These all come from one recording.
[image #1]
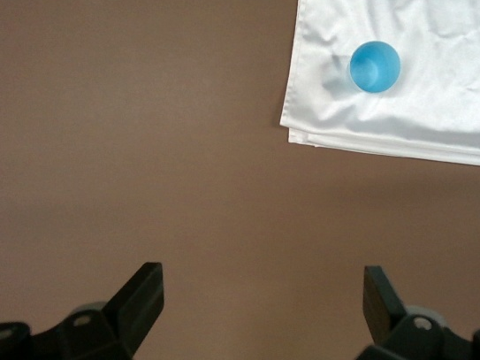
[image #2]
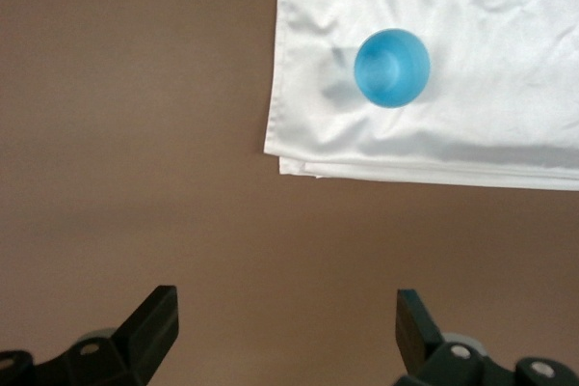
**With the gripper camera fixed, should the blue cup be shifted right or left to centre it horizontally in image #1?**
left

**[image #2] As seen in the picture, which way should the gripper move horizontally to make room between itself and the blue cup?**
left

